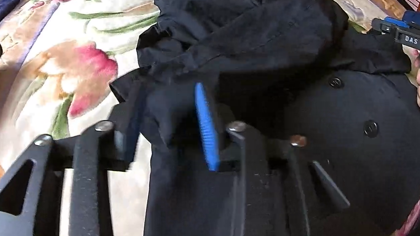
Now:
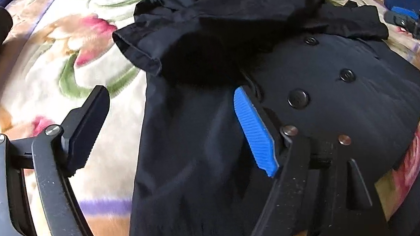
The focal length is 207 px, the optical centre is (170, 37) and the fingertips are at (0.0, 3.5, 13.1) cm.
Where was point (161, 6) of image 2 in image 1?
[168, 37]
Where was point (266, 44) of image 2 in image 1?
[288, 89]
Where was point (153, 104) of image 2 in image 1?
[159, 182]
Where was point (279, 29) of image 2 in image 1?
[304, 69]
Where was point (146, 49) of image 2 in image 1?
[149, 111]
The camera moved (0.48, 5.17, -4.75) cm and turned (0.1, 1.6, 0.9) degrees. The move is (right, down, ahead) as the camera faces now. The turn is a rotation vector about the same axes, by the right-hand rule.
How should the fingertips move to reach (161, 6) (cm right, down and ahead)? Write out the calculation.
In image 1: (168, 37)
Lens distortion: small
Without the rotation = (168, 37) rotated by (-0.1, -1.6, -0.9) degrees = (162, 37)
Shift in y = 37 - 6 = 31 px
Pixels from centre = 37 - 37 = 0 px
Depth = (focal length * move down - pixels from centre * move ahead) / shift = (207 * 5.17 - 0 * (-4.75)) / 31 = (1070.19 - 0) / 31 = 1070.19 / 31 = 34.5 cm
Right of the camera = (x - centre x) * depth / focal length = (161 - 170) * 34.5 / 207 = -1.5 cm
Down from the camera = (y - centre y) * depth / focal length = (6 - 37) * 34.5 / 207 = -5.2 cm
Offset = (right, down, depth) - fingertips = (-1.5, -5.2, 34.5) - (0.0, 3.5, 13.1) = (-1.5, -8.7, 21.4) cm
Would the fingertips close on that exact spot? no
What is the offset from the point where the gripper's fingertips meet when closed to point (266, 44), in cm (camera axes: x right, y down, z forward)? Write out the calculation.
In image 1: (288, 89)
Lens distortion: too large to triangulate
Depth ~ 25.6 cm
Right of the camera ~ 12.7 cm
Down from the camera ~ 1.0 cm
Offset = (right, down, depth) - fingertips = (12.7, 1.0, 25.6) - (0.0, 3.5, 13.1) = (12.7, -2.5, 12.5) cm
Would the fingertips close on that exact spot? no
